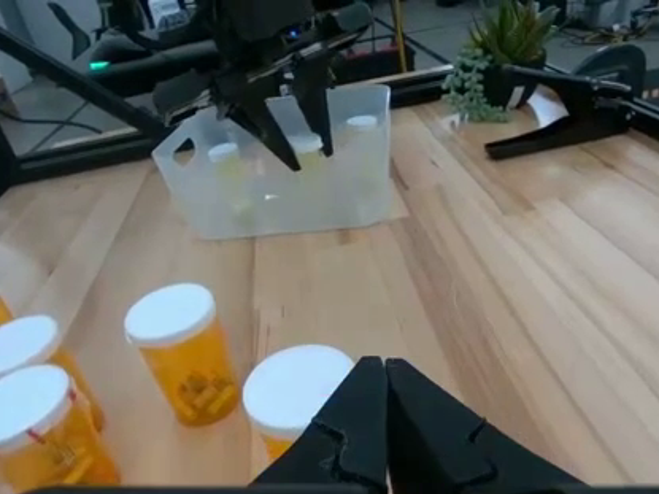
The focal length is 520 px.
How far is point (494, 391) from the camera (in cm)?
26.9
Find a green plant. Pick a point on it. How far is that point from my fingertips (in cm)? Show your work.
Where the fingertips would meet: pixel (389, 375), depth ≈ 10.9 cm
Green plant: pixel (510, 34), depth ≈ 56.5 cm
Ahead = object depth − fingertip depth = 56.5 − 10.9 = 45.6 cm
Right of the fingertips ≈ 17.9 cm
Down from the fingertips ≈ -30.0 cm
Distance = √(ahead² + right² + down²) = √(45.6² + 17.9² + (-30.0)²) = 57.4 cm
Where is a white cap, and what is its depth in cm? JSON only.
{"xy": [291, 383], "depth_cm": 19.9}
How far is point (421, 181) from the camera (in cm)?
49.3
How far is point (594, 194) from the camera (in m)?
0.422
